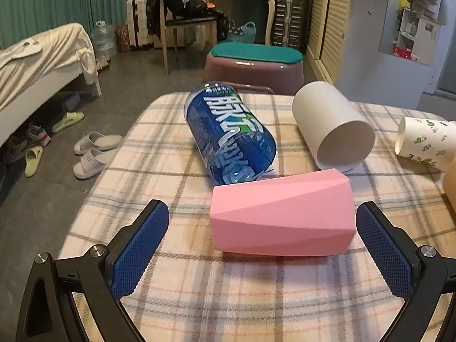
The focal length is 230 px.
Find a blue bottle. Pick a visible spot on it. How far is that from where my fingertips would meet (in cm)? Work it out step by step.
Where the fingertips would meet: pixel (261, 197), depth ≈ 13.1 cm
Blue bottle: pixel (228, 140), depth ≈ 18.1 cm
Forward = object depth - fingertip depth = 18.1 - 13.1 = 5.0 cm
Right of the fingertips ≈ -2.6 cm
Down from the fingertips ≈ -3.3 cm
Straight-line distance = sqrt(forward^2 + right^2 + down^2) = sqrt(5.0^2 + (-2.6)^2 + (-3.3)^2) = 6.5 cm
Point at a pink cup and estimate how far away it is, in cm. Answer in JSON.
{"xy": [284, 214], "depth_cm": 13.8}
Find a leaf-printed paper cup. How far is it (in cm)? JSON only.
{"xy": [428, 143], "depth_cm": 22.7}
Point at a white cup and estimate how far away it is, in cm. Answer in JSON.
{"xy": [331, 126], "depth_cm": 20.9}
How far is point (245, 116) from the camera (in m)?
0.205
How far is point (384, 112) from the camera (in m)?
0.367
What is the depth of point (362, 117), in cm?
21.3
